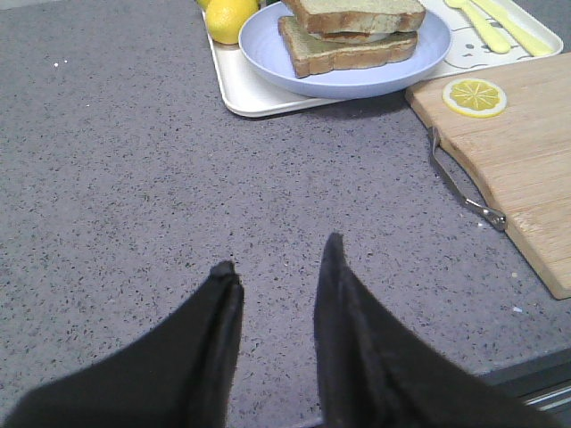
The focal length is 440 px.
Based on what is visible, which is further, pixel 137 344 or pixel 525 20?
pixel 525 20

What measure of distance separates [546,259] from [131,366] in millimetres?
307

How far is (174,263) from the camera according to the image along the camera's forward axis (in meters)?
0.33

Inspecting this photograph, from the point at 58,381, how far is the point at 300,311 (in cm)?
24.6

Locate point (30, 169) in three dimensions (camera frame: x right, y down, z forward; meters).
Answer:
(-0.235, -0.022, 0.405)

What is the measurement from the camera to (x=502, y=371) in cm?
27.6

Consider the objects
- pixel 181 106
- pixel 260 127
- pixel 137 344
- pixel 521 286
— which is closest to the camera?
pixel 137 344

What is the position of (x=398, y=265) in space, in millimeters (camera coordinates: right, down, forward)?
(82, 52, 322)

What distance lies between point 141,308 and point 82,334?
40 millimetres

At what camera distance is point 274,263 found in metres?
0.33

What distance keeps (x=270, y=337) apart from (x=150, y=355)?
22.4cm

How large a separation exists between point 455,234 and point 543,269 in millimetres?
62

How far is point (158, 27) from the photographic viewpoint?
57.7cm

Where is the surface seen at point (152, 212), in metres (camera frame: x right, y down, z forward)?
(-0.111, 0.015, 0.363)

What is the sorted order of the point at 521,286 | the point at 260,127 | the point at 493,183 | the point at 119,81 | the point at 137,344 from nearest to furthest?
the point at 137,344 → the point at 521,286 → the point at 493,183 → the point at 260,127 → the point at 119,81

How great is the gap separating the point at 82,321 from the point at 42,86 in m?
0.32

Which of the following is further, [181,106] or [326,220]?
[181,106]

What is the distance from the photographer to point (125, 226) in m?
0.35

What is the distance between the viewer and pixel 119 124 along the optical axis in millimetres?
444

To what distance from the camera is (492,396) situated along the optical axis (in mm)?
65

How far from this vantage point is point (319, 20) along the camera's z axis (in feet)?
1.37

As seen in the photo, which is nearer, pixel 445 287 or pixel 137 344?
pixel 137 344

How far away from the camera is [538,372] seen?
0.28 m
